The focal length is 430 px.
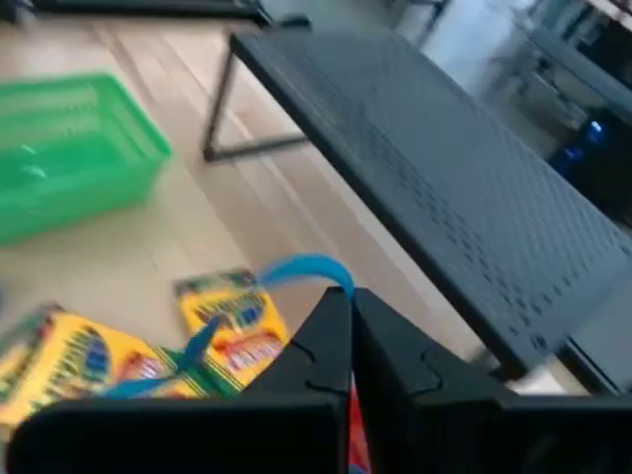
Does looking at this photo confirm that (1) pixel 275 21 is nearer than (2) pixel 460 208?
No

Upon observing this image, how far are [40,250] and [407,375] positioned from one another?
1.074ft

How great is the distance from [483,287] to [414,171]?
0.310 ft

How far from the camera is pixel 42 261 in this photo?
307mm

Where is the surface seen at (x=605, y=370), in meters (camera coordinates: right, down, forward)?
(0.294, 0.136, 0.435)

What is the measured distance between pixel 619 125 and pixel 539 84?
731 millimetres

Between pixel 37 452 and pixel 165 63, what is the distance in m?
0.546

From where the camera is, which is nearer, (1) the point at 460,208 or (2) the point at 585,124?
(1) the point at 460,208

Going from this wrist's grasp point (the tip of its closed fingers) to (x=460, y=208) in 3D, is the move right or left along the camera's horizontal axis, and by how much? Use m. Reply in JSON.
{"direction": "right", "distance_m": 0.090}

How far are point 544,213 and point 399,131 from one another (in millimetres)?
130

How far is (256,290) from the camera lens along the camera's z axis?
0.348 metres

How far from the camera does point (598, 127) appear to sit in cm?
250.5

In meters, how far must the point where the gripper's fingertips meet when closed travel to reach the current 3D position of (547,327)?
0.198

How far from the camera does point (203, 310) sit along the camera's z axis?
0.322 metres

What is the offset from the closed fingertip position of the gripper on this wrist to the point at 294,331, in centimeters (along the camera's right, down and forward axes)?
(-2.7, 5.9, 24.1)

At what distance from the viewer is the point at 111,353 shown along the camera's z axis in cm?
27.8

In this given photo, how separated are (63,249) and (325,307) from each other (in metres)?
0.295

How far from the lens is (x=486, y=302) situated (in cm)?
25.0

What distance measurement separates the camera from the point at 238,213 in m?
0.403

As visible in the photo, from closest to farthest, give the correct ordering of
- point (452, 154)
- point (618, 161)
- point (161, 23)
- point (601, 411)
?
point (601, 411) → point (452, 154) → point (161, 23) → point (618, 161)

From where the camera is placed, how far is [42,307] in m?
0.286

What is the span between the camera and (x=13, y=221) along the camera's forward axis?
29.0 centimetres

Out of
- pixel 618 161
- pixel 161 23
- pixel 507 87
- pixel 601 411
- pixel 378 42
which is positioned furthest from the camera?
pixel 507 87

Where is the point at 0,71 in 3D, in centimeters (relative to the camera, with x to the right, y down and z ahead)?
(-30.1, -15.8, 40.3)

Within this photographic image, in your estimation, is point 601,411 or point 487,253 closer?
point 601,411

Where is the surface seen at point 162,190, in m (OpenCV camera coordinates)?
(-0.139, -0.042, 0.387)

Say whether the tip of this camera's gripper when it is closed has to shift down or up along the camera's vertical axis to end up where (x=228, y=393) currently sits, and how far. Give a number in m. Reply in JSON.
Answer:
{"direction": "down", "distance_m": 0.087}
